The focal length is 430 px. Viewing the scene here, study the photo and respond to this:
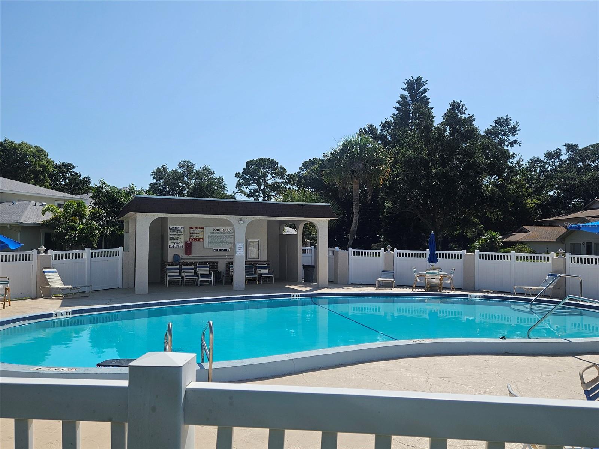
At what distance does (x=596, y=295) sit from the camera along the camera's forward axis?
1474 cm

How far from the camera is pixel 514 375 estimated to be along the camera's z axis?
6406mm

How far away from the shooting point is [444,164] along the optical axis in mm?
28938

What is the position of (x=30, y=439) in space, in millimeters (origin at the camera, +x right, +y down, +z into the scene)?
(-1069, 852, 1720)

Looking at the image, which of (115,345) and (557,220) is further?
(557,220)

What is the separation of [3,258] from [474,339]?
46.1 ft

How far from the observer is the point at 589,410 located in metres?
1.52

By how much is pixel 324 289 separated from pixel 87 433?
13735 mm

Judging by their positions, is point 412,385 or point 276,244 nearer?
point 412,385

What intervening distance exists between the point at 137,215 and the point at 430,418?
1497cm

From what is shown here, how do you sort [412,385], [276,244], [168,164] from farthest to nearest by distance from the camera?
[168,164] > [276,244] > [412,385]

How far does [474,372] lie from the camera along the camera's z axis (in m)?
6.55

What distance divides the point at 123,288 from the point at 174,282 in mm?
2329

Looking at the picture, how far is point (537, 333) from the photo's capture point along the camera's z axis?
434 inches

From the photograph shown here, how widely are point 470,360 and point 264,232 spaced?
13.9 meters

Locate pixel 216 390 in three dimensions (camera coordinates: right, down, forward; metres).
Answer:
(-0.31, 0.62, 1.62)

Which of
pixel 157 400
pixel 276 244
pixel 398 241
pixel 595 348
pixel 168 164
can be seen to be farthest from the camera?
pixel 168 164

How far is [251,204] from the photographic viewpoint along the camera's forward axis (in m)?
17.0

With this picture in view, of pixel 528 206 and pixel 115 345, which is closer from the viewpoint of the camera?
pixel 115 345

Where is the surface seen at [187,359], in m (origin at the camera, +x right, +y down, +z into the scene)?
(-0.43, 0.52, 1.65)

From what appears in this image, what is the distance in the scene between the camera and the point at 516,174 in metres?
31.2

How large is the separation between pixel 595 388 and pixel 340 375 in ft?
10.8

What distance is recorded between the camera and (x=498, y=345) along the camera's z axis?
26.0 feet
